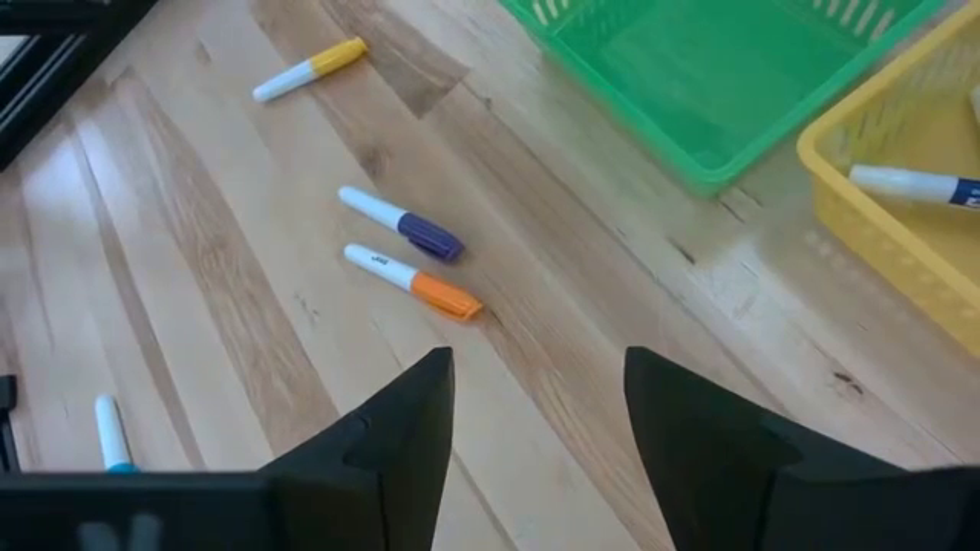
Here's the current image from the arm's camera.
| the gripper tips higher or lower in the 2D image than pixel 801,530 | higher |
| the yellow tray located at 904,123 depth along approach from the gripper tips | 9.4 cm |
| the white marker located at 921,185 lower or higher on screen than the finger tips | higher |
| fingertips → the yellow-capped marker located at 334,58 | 27.4 cm |
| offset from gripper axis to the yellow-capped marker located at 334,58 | 10.9 cm left and 7.5 cm up |
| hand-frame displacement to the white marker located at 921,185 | 13.9 cm right, 2.5 cm up and 7.7 cm forward |
